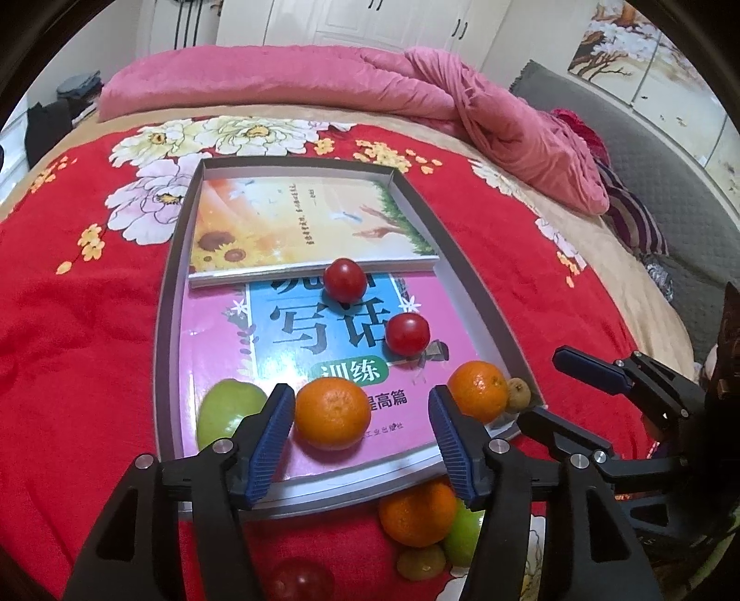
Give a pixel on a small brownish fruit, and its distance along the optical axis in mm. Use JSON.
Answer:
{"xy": [518, 395], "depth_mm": 164}

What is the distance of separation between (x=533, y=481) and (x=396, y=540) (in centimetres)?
9.2

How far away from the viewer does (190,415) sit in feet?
0.42

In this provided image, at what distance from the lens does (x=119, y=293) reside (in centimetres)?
14.7

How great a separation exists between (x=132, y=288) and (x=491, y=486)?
8.99 inches

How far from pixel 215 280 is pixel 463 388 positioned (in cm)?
17.3

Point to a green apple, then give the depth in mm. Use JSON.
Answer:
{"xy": [229, 408], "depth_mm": 107}

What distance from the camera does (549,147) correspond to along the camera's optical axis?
473 mm

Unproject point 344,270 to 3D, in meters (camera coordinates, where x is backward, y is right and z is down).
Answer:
(-0.186, -0.013, -0.030)

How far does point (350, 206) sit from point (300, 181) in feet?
0.20

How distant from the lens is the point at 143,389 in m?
0.13

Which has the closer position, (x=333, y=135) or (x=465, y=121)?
(x=333, y=135)

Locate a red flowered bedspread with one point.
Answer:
(70, 300)

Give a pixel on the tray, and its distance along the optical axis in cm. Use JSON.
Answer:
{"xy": [164, 324], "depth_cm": 13.1}

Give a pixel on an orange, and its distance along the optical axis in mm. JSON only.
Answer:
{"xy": [333, 413], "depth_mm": 126}

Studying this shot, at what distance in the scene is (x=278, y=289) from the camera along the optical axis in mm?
193

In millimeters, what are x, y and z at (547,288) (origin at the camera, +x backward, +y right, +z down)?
(-293, 221, -35)

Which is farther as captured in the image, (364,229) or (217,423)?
(364,229)

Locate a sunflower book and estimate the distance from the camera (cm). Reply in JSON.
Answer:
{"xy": [295, 226], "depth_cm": 22.5}

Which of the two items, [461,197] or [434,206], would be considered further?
[461,197]

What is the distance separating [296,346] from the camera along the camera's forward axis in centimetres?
17.2

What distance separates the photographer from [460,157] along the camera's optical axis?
0.45 m

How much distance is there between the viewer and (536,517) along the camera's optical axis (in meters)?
0.14
